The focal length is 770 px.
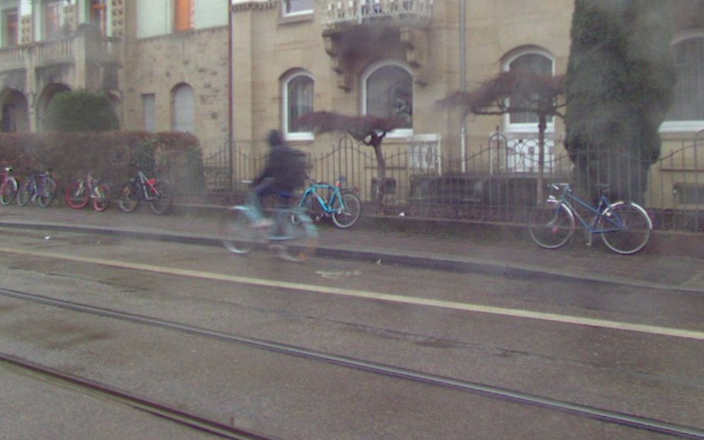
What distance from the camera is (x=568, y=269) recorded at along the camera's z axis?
9786 millimetres

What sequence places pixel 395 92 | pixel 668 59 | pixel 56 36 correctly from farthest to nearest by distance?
pixel 56 36
pixel 395 92
pixel 668 59

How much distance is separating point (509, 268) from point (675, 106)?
3.86 m

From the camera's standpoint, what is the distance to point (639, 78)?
10.9m

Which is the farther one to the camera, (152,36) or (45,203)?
(152,36)

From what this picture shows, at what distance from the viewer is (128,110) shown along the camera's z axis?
26.7 m

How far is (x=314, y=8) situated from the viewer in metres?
21.8

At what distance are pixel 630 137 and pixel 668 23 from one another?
69.0 inches

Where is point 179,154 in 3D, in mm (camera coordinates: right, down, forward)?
(-5018, -1854, 22236)

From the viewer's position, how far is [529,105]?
14.9 meters

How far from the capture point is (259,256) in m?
11.3

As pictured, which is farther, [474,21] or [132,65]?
[132,65]

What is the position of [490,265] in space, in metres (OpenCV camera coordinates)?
(1.79, 0.56, 9.99)

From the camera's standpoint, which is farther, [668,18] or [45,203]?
[45,203]

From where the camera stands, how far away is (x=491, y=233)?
12009mm

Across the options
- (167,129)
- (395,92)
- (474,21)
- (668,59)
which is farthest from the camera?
(167,129)

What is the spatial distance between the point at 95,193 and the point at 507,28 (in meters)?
10.6

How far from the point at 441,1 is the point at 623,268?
34.7ft

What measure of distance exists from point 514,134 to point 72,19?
19.8 meters

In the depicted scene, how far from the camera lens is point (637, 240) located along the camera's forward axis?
1066 centimetres

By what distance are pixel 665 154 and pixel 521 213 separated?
355 cm

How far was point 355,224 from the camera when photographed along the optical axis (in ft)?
44.3

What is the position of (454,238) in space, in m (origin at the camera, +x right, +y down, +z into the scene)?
(1.63, 0.27, 12.39)
